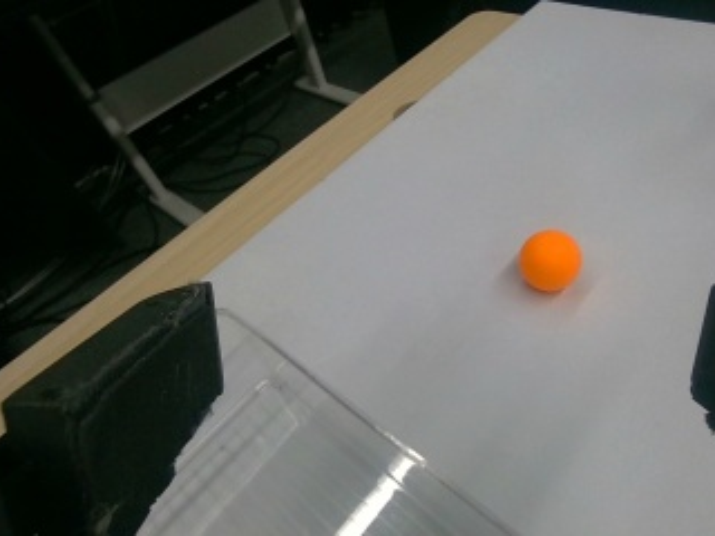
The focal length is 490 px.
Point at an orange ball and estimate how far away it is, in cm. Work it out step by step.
Position in the image: (550, 255)
Endpoints: (528, 239), (571, 282)
Span in pixels = sqrt((571 - 528)^2 + (282 - 239)^2) = 61 px
Physical span ≈ 3.9 cm
Distance = focal length * physical span / span in pixels = 490 * 3.9 / 61 = 31.3 cm
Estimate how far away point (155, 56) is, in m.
1.606
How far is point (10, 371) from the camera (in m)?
0.418
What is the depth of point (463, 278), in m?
0.357
